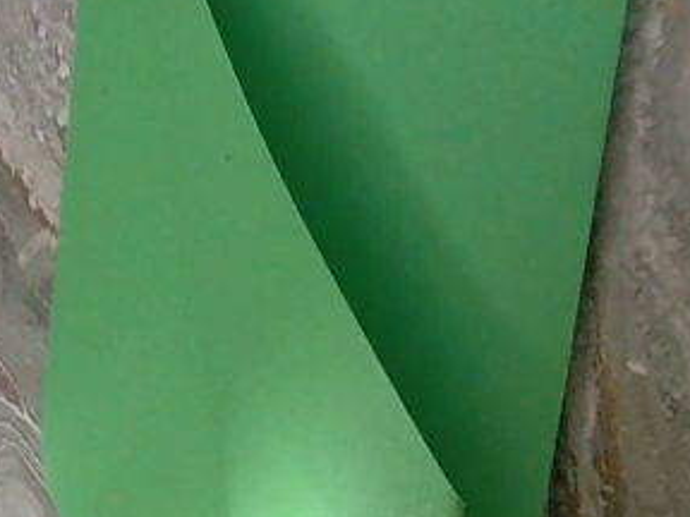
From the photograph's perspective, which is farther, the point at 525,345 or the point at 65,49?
the point at 65,49

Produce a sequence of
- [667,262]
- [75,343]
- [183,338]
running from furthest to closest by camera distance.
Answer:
[75,343]
[183,338]
[667,262]

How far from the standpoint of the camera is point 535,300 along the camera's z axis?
0.330ft

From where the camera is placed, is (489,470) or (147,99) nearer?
(489,470)

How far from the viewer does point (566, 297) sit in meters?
0.10

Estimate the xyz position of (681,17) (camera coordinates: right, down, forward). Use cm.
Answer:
(3.2, -2.3, 9.0)

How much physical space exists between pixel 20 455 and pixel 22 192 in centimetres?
5.1

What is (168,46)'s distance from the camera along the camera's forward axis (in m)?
0.14

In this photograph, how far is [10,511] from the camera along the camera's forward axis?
182 millimetres

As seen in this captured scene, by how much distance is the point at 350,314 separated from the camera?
11.4 cm

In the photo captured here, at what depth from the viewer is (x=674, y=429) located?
0.09 meters

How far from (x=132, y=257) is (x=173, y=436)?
2.8cm

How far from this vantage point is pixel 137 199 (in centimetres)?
14.3

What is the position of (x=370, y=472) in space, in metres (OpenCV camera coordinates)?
(0.003, 0.026, 0.113)

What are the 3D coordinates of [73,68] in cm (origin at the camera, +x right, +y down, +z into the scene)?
(-4.6, -3.2, 15.7)

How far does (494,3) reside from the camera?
0.10 meters

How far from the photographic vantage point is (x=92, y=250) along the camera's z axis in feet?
0.50

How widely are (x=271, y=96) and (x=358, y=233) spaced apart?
2.3 cm

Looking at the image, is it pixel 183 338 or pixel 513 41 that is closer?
pixel 513 41

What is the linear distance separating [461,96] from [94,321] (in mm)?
79

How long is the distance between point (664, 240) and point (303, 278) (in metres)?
0.05

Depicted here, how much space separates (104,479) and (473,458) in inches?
2.92

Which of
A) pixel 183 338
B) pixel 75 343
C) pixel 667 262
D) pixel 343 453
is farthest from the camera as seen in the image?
pixel 75 343
